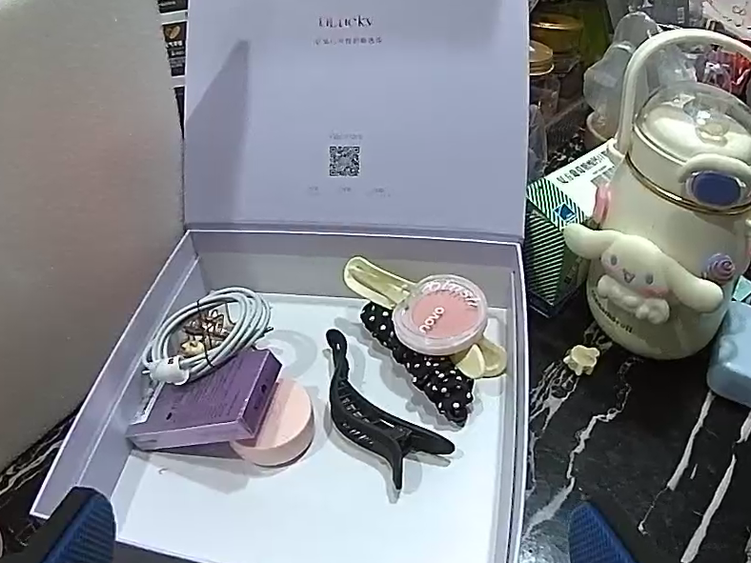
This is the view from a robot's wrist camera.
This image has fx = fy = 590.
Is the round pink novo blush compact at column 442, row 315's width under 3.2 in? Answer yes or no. Yes
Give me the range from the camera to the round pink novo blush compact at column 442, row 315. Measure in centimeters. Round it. Approx. 33 cm
